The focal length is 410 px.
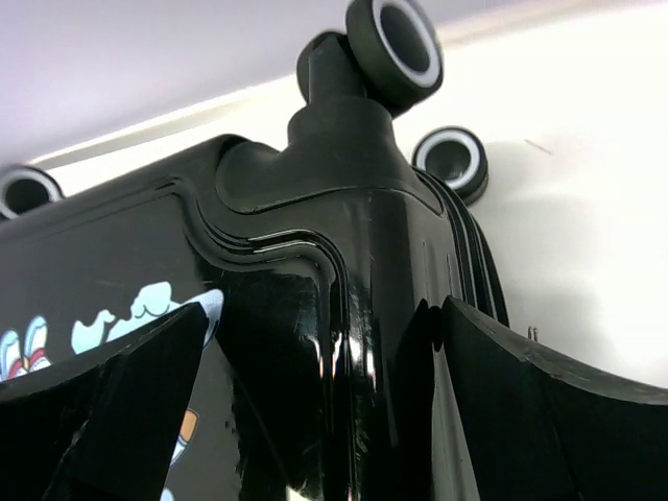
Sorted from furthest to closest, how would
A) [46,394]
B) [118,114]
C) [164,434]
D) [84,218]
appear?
1. [118,114]
2. [84,218]
3. [164,434]
4. [46,394]

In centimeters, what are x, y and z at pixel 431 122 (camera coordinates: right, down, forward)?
(8.7, -11.9, 37.4)

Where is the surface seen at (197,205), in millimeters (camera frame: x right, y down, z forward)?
(-57, -20, 169)

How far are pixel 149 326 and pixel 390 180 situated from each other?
90 mm

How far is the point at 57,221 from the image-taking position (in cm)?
20.5

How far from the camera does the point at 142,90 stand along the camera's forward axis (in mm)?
501

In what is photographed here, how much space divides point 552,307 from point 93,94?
556mm

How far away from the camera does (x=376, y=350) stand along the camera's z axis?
12.6cm

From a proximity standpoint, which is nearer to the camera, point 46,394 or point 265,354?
point 46,394

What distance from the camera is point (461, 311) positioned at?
0.413 ft

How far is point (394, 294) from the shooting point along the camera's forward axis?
0.132 meters

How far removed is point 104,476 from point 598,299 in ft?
1.021

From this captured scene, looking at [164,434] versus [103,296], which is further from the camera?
[103,296]

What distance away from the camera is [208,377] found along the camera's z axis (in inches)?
5.90

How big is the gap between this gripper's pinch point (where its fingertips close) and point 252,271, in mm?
28

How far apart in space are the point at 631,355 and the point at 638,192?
113mm

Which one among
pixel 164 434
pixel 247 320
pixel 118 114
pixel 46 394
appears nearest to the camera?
pixel 46 394

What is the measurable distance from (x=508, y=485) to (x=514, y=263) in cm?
25.6

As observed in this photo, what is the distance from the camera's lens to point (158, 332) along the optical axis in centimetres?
10.9

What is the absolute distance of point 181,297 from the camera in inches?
6.45

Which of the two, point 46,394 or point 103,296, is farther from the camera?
point 103,296

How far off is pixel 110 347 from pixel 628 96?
0.362 m

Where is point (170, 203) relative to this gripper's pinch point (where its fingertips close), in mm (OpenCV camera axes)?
(-66, -41, 27)

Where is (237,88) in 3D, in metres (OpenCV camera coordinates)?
(-0.119, -0.199, 0.495)

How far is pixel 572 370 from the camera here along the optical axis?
81 mm

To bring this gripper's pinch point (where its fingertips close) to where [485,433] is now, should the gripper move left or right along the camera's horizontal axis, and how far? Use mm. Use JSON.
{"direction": "right", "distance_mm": 43}

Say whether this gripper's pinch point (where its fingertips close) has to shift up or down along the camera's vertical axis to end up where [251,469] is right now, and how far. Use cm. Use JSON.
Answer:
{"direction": "down", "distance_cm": 5.2}
